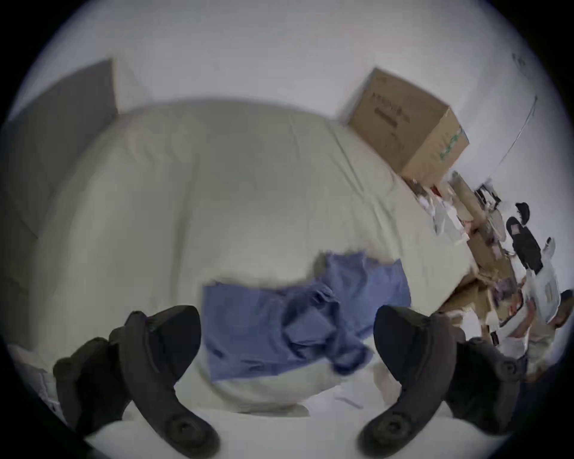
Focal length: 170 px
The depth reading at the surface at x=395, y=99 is 656 millimetres.
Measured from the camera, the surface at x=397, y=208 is 547 millimetres away.
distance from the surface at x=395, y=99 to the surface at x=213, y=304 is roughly 1217 millimetres
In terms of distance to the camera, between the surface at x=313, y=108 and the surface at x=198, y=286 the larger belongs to the surface at x=313, y=108.
